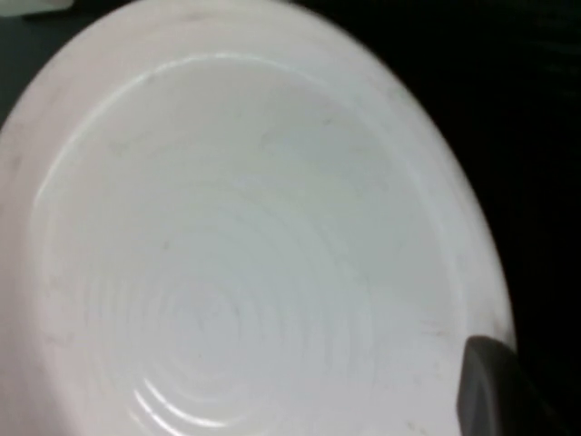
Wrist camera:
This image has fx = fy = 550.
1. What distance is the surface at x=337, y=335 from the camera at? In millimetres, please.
approximately 157 mm
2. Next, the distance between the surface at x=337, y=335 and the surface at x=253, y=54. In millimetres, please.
approximately 84 mm
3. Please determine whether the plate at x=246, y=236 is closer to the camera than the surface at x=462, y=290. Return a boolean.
false
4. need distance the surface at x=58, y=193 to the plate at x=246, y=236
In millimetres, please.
approximately 84 mm
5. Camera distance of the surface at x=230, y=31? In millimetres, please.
approximately 161 mm
